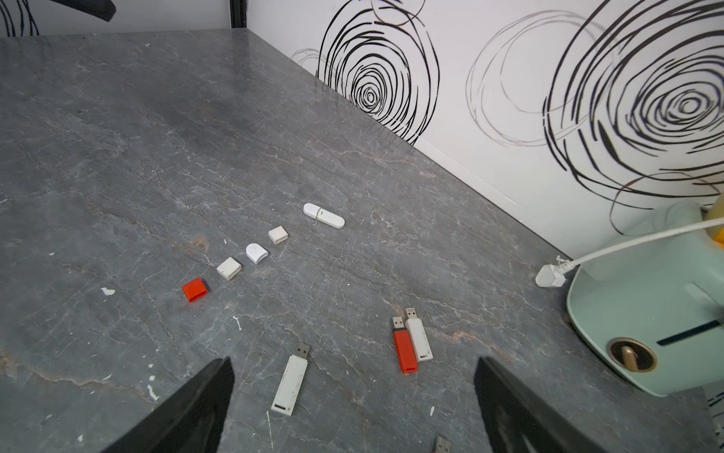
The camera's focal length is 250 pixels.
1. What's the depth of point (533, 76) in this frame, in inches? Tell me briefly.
Point (533, 76) appears at a camera distance of 17 in.
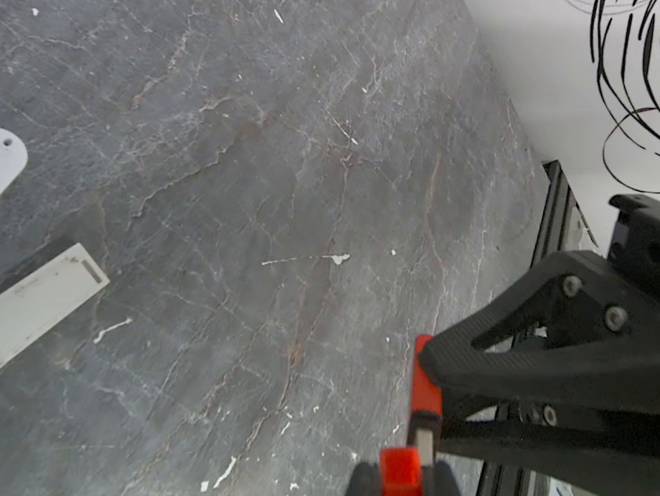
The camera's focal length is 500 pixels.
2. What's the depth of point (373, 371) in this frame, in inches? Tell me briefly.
Point (373, 371) appears at a camera distance of 12 in.
